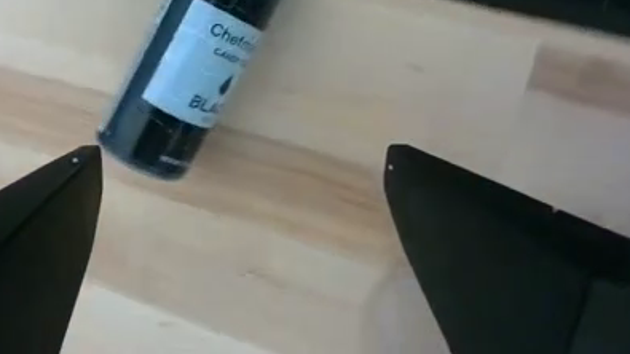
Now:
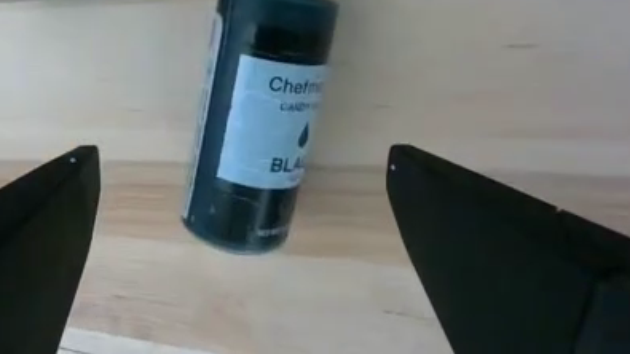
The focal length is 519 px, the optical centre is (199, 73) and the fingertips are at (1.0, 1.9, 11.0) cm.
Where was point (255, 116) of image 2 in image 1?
[191, 52]
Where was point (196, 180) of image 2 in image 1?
[124, 97]
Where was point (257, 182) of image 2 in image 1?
[175, 112]
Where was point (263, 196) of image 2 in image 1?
[178, 127]
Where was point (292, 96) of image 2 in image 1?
[227, 45]
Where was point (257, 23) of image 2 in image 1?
out of view
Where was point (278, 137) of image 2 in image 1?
[205, 77]
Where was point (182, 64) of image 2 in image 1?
[132, 6]
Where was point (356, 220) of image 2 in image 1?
[241, 182]
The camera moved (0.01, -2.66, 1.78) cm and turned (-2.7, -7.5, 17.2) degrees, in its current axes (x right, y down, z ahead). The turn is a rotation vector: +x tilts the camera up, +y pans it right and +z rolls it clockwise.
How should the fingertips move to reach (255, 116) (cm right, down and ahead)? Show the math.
In image 1: (191, 52)
Lens distortion: small
Without the rotation = (191, 52) rotated by (2.7, 7.5, -17.2) degrees = (249, 21)
Parallax in y = 21 - 116 = -95 px
Pixels from centre = 21 - 73 = -52 px
Depth = (focal length · move down - pixels from centre · move ahead) / parallax = (519 · (-2.66) - (-52) · 1.78) / (-95) = (-1380.54 - (-92.56)) / (-95) = -1287.98 / (-95) = 13.6 cm
Right of the camera = (x - centre x) · depth / focal length = (255 - 199) · 13.6 / 519 = 1.5 cm
Down from the camera = (y - centre y) · depth / focal length = (116 - 73) · 13.6 / 519 = 1.1 cm
From the fingertips = (right, down, depth) - fingertips = (1.5, 1.1, 13.6) - (1.0, 1.9, 11.0) = (0.5, -0.8, 2.6) cm
Between the fingers? no
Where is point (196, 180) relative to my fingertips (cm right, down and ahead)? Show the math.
In image 1: (124, 97)
Lens distortion: small
Without the rotation = (124, 97) rotated by (2.7, 7.5, -17.2) degrees = (198, 84)
Parallax in y = 84 - 180 = -96 px
Pixels from centre = 84 - 73 = 11 px
Depth = (focal length · move down - pixels from centre · move ahead) / parallax = (519 · (-2.66) - 11 · 1.78) / (-96) = (-1380.54 - 19.58) / (-96) = -1400.12 / (-96) = 14.6 cm
Right of the camera = (x - centre x) · depth / focal length = (196 - 199) · 14.6 / 519 = -0.1 cm
Down from the camera = (y - centre y) · depth / focal length = (180 - 73) · 14.6 / 519 = 3.0 cm
From the fingertips = (right, down, depth) - fingertips = (-0.1, 3.0, 14.6) - (1.0, 1.9, 11.0) = (-1.1, 1.1, 3.6) cm
Between the fingers? no
